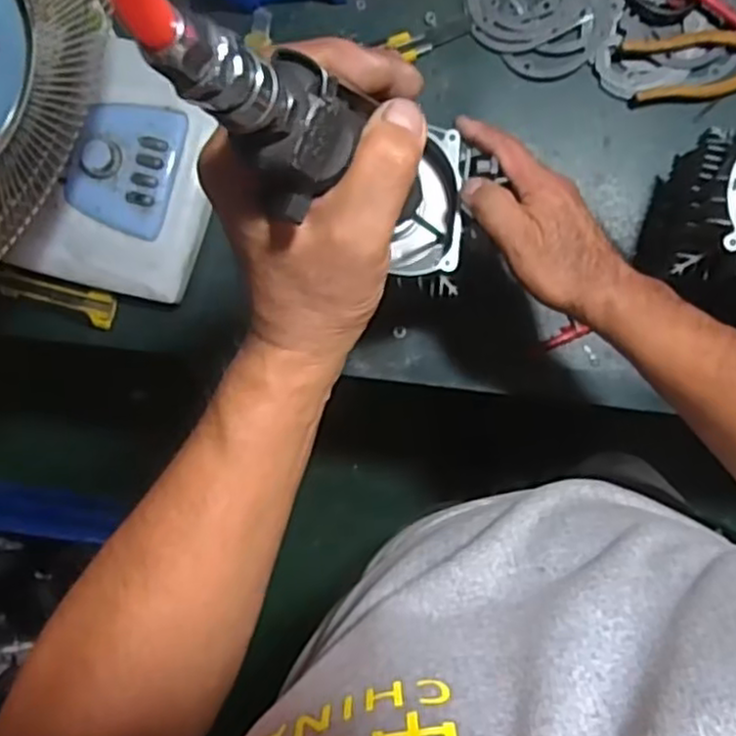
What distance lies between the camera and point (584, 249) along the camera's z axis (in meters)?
0.461

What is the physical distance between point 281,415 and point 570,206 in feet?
0.868

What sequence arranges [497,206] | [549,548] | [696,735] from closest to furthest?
[696,735] < [549,548] < [497,206]

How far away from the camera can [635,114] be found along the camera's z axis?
0.689 metres

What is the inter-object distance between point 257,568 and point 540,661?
14.2cm

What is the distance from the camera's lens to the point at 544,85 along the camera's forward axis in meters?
0.698

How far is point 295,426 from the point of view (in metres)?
0.322

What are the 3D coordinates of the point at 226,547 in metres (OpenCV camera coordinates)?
(-0.062, 0.079, 0.317)

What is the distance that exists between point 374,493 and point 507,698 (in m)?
1.220

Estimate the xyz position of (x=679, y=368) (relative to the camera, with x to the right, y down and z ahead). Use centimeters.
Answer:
(18.1, 0.1, 41.4)

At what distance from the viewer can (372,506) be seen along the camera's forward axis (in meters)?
1.449

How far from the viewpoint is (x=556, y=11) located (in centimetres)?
68.6

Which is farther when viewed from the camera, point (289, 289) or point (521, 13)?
point (521, 13)

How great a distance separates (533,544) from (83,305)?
566 mm

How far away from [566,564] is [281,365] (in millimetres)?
161

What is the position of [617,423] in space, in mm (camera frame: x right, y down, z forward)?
(313, 70, 900)

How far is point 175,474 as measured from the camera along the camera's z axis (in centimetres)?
31.8

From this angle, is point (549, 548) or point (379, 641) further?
point (549, 548)

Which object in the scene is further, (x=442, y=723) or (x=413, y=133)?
(x=413, y=133)

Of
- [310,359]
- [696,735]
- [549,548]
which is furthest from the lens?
[549,548]

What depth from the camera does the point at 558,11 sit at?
68.6 cm

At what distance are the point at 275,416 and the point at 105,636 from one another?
0.117 meters

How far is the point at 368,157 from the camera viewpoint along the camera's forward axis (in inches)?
10.25
